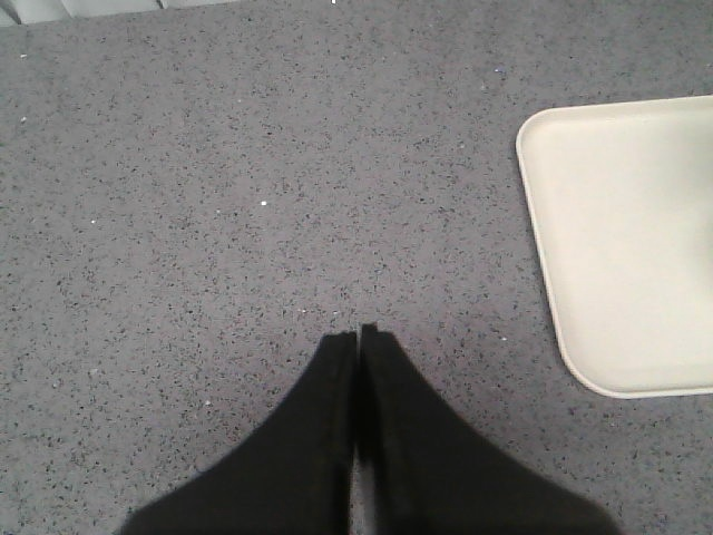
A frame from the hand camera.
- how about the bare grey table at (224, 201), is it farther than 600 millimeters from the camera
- No
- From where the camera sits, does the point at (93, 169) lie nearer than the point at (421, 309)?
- No
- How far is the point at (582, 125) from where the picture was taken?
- I'd say 433 millimeters.
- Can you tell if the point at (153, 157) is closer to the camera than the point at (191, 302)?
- No
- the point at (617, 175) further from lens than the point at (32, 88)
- No
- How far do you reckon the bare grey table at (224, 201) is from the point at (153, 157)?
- It comes to 77 millimeters.
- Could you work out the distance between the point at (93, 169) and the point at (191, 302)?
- ~153 millimeters
